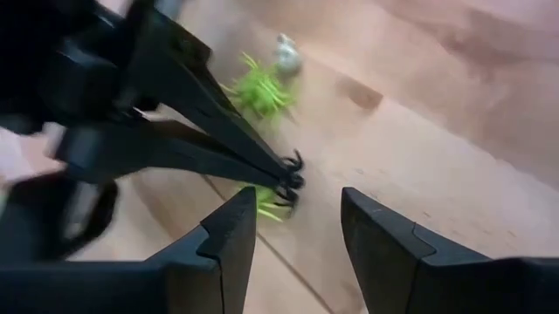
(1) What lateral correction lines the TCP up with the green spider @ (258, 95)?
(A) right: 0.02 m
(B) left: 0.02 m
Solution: (B) left: 0.02 m
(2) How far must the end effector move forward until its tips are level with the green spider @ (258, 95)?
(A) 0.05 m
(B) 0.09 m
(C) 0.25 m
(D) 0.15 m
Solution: (A) 0.05 m
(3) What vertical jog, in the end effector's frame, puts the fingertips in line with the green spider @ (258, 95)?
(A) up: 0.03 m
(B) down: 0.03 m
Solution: (A) up: 0.03 m
